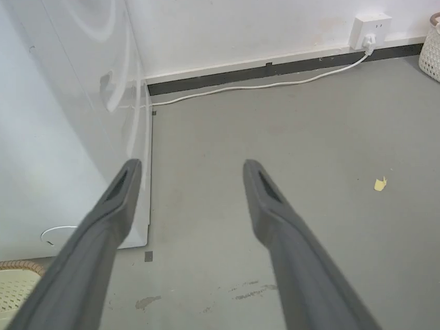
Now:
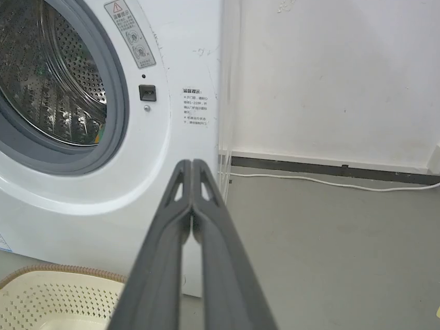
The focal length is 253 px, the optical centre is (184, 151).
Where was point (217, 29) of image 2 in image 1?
out of view
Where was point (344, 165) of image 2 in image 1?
[268, 63]
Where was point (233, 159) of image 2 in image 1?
[151, 87]
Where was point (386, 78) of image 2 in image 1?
out of view
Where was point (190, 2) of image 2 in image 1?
out of view
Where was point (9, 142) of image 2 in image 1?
out of view
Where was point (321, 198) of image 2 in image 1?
[251, 105]
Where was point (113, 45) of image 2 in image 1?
out of view
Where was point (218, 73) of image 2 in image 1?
out of view
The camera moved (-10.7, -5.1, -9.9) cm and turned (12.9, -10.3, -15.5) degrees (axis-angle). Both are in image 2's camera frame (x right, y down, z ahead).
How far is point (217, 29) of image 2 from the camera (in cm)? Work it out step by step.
In image 1: out of view, so can't triangulate
Depth by eye ≈ 26.1 cm
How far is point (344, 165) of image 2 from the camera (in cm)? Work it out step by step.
In image 1: (268, 63)
Lens distortion: small
With the camera's turn undone = (268, 63) rotated by (-12.9, 10.3, 15.5) degrees = (331, 150)
Parallax in y = 150 - 165 = -15 px
Pixels from centre = 150 - 151 = -1 px
Depth = (focal length * move down - pixels from centre * move ahead) / parallax = (253 * (-5.1) - (-1) * (-9.9)) / (-15) = (-1290.3 - 9.9) / (-15) = -1300.2 / (-15) = 86.7 cm
